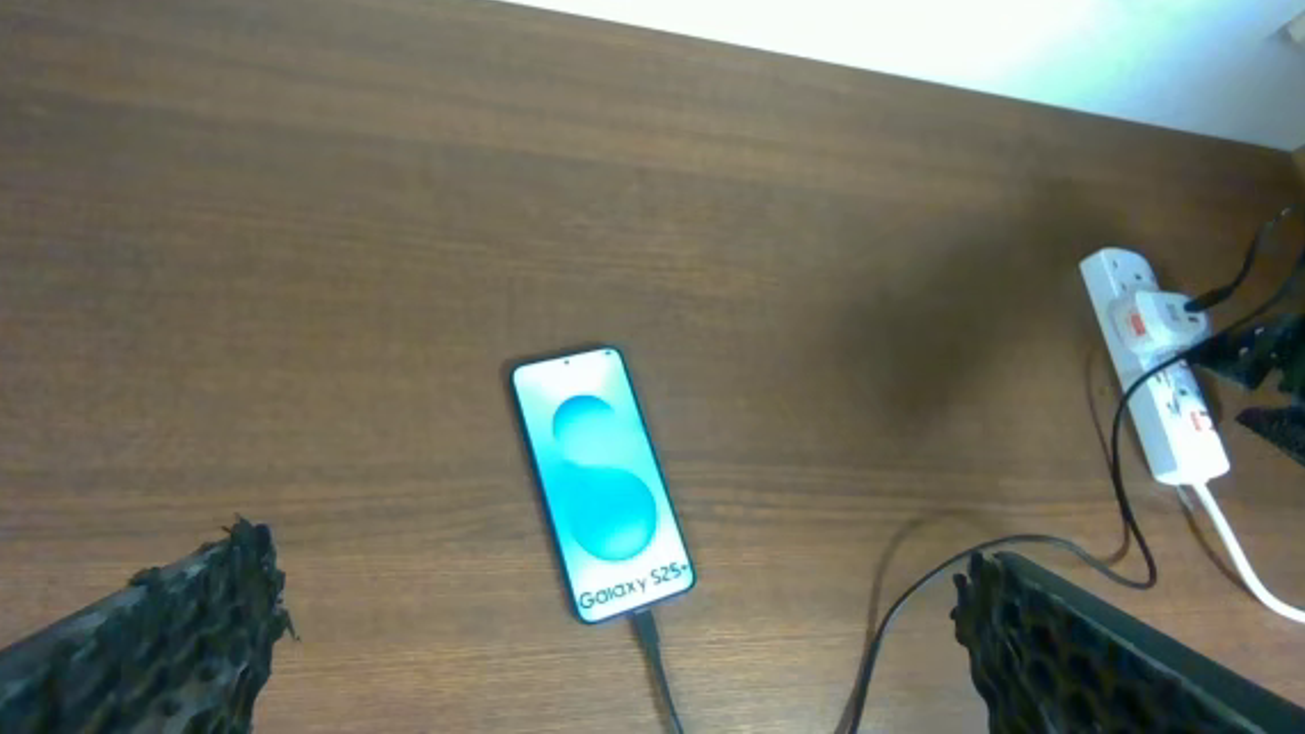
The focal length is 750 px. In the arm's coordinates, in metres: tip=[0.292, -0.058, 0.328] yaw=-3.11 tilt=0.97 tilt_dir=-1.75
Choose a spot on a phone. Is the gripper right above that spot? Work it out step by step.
Phone: at (590, 447)
Spot straight below the gripper: (440, 675)
Offset right in the picture: about 0.074 m
Offset up in the picture: about 0.129 m
Picture right, in the arm's axes = (cos(yaw), sin(yaw)) = (cos(-3.11), sin(-3.11)) = (-1.000, -0.032)
Picture up, in the arm's axes = (-sin(yaw), cos(yaw)) = (0.032, -1.000)
Move = offset right * picture right + offset up * picture up = 0.074 * (-1.000, -0.032) + 0.129 * (0.032, -1.000) = (-0.070, -0.131) m
New position = tip + move = (0.292, -0.058) + (-0.070, -0.131) = (0.222, -0.189) m
Length of the move = sqrt((-0.070)^2 + (-0.131)^2) = 0.149 m
Lined up (within 0.02 m)? 0.149 >= 0.02, so no
